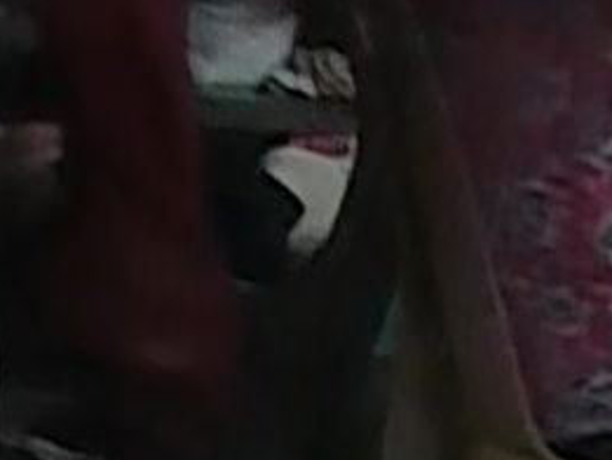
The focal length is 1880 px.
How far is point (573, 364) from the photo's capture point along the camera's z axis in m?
1.247

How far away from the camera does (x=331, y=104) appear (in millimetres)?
2066

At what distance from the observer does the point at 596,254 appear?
1.213 meters

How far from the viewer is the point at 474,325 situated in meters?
1.228

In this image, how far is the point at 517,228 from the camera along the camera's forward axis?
3.999ft

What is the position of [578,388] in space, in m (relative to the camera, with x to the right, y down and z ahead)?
(0.176, 0.103, 1.259)

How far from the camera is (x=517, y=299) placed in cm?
125.0

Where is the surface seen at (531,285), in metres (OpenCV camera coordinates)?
(0.144, 0.035, 1.234)

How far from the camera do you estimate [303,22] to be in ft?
6.580

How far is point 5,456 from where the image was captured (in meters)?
1.906

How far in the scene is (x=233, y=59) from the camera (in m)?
2.237

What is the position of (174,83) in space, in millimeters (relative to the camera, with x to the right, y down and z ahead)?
(-130, -145, 1861)
